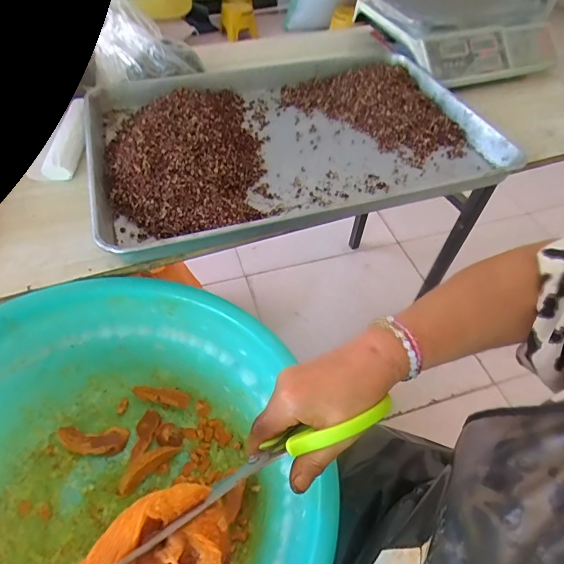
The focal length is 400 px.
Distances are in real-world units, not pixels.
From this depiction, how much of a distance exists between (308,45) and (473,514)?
857mm

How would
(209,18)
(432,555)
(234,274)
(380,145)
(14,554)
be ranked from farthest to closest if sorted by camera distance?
1. (209,18)
2. (234,274)
3. (380,145)
4. (14,554)
5. (432,555)

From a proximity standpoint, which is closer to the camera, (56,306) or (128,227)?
(56,306)

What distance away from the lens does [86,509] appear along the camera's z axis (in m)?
0.472

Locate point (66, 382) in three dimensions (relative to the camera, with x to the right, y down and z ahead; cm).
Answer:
(-28.3, 13.1, 52.5)

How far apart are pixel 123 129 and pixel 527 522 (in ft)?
2.247

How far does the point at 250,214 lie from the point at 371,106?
1.114 ft

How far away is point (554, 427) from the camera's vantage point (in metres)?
0.260

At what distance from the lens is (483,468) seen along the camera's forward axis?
0.274 meters

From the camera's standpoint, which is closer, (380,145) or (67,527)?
(67,527)

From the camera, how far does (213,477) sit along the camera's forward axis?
0.515 meters

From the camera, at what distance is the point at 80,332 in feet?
1.624

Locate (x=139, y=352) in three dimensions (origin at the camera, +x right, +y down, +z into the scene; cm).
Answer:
(-19.3, 9.5, 54.5)

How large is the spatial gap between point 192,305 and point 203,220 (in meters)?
0.109

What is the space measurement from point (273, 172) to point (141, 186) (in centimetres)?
19.6

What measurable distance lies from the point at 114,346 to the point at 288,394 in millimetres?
315

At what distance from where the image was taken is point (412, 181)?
62.8 cm

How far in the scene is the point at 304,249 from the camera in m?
1.502

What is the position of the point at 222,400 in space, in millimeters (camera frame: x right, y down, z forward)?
(-84, 165, 558)

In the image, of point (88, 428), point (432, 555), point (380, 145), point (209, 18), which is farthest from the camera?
point (209, 18)

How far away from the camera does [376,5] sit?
787 millimetres

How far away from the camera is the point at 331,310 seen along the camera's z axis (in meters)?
1.344

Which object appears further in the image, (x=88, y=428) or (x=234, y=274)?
(x=234, y=274)
